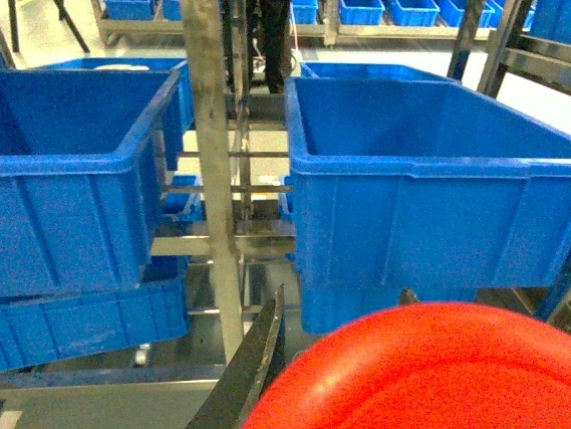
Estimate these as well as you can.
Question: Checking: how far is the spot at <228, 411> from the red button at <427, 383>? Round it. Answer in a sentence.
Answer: The vector from the spot at <228, 411> to the red button at <427, 383> has a length of 3 centimeters.

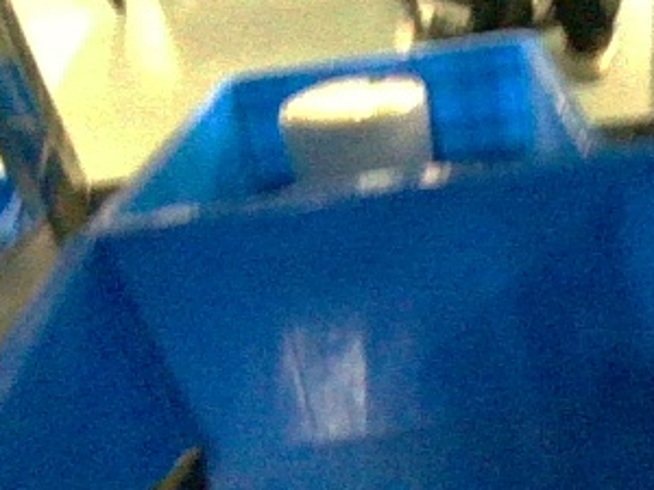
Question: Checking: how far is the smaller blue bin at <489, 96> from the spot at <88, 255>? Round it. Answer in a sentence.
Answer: The vector from the smaller blue bin at <489, 96> to the spot at <88, 255> has a length of 53 centimeters.

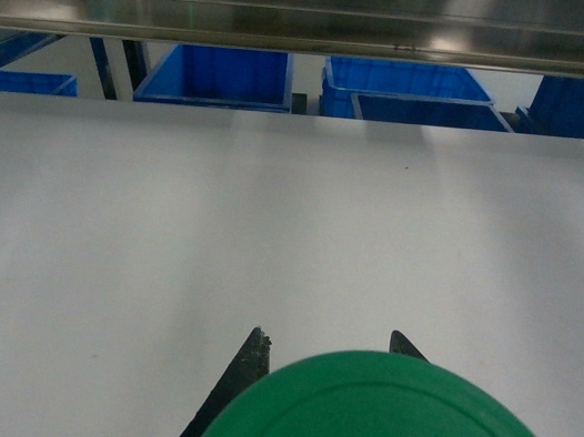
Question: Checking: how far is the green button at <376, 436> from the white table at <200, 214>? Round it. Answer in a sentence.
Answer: The vector from the green button at <376, 436> to the white table at <200, 214> has a length of 31 centimeters.

